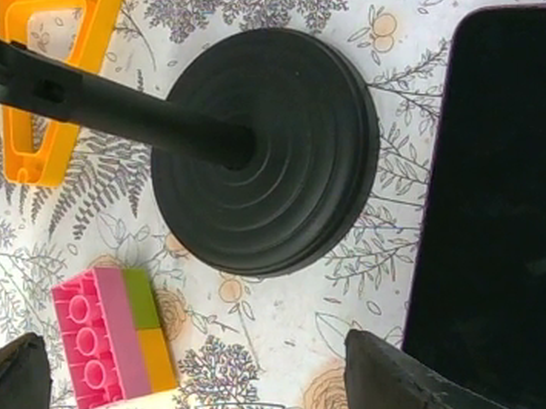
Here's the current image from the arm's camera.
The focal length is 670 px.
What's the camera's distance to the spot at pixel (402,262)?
Close to 27.8 centimeters.

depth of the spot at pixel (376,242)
28.4 centimeters from the camera.

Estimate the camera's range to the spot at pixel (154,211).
Somewhere near 34.4 centimeters.

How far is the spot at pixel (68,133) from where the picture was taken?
Somewhere near 37.0 centimeters.

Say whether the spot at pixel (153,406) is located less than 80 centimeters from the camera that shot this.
yes

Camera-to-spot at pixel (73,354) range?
Somewhere near 31.0 centimeters.

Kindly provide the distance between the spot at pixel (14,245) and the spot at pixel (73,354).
That's roughly 11.6 centimeters.

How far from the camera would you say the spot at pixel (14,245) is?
The camera is 39.5 centimeters from the spot at pixel (14,245).

